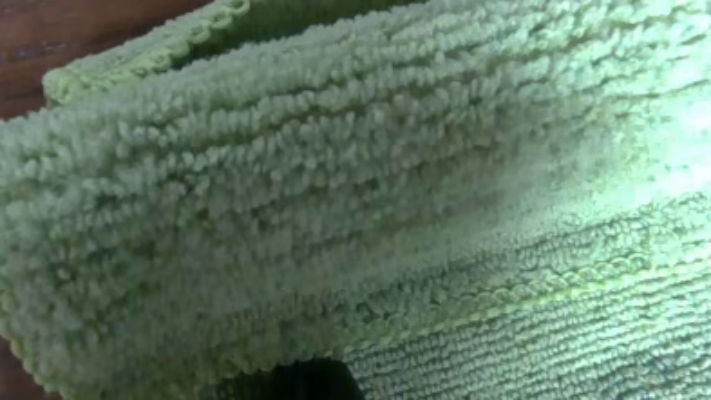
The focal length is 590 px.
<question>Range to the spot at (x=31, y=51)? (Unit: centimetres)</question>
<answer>8.8 centimetres</answer>
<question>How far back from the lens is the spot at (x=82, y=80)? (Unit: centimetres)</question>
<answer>7.6 centimetres</answer>
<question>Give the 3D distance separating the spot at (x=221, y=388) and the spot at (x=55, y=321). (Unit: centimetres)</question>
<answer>2.8 centimetres</answer>
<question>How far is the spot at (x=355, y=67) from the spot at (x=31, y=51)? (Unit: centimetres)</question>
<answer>5.6 centimetres</answer>
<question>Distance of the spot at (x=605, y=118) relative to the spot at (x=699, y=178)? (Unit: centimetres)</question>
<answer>2.2 centimetres</answer>
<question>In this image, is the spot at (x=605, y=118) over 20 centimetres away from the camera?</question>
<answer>no</answer>
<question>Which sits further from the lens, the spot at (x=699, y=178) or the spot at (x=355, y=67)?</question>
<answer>the spot at (x=699, y=178)</answer>
